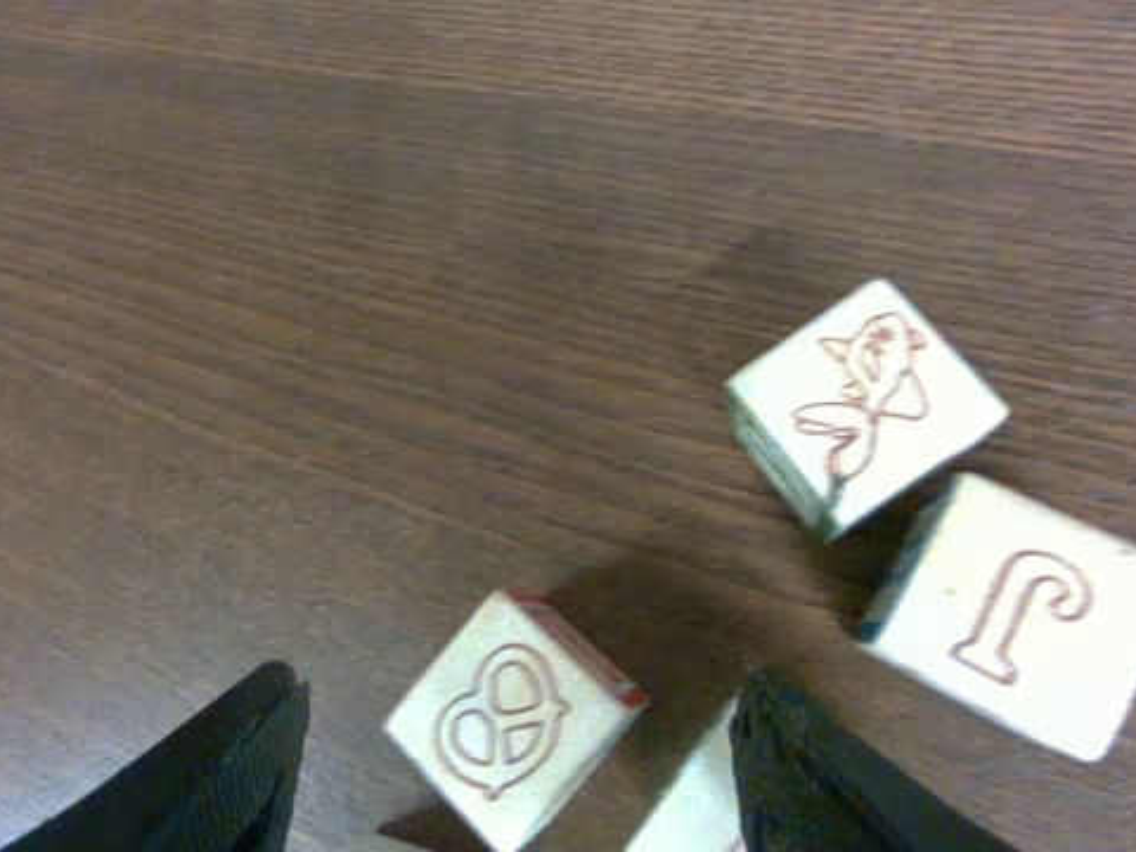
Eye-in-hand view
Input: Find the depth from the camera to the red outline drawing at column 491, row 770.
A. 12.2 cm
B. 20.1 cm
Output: A
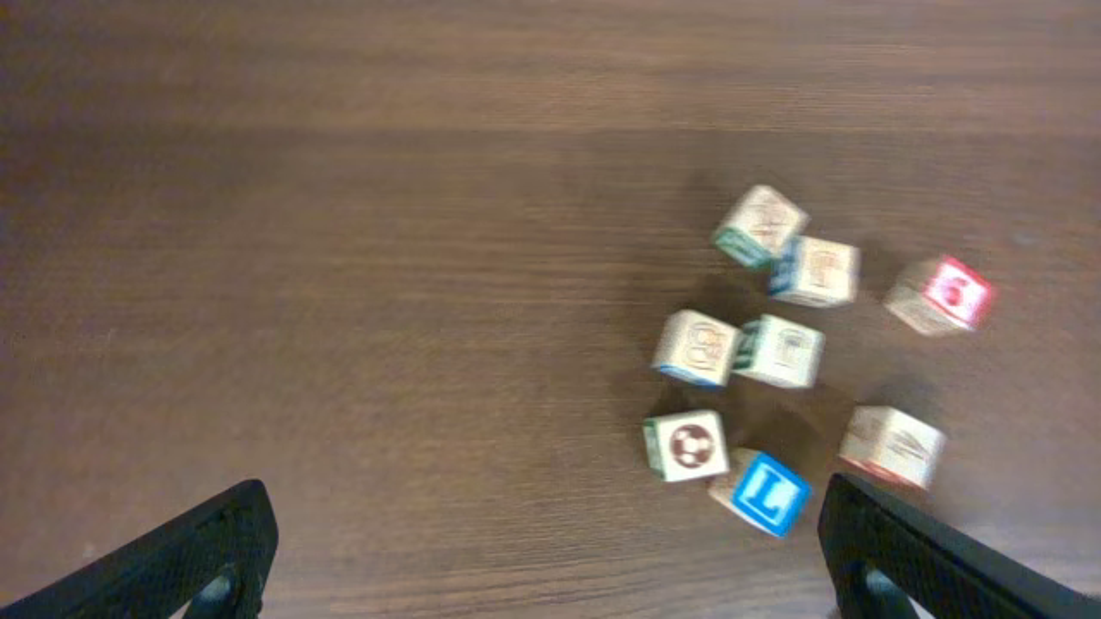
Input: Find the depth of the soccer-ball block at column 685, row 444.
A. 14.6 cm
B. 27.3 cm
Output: B
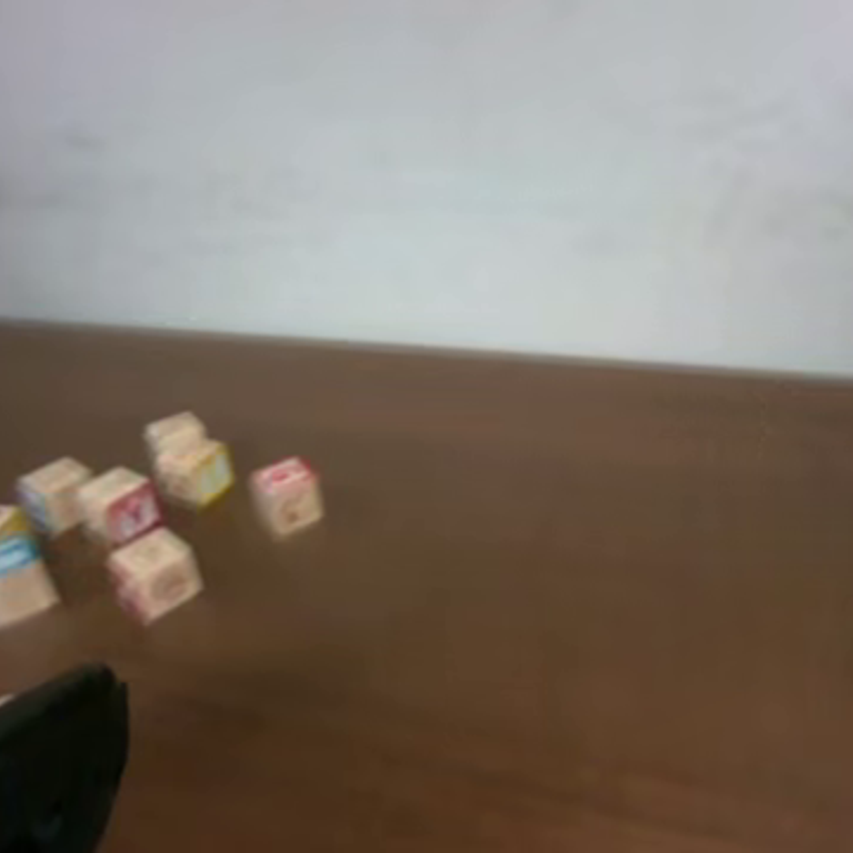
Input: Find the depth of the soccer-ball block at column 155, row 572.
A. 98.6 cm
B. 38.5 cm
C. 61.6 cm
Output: B
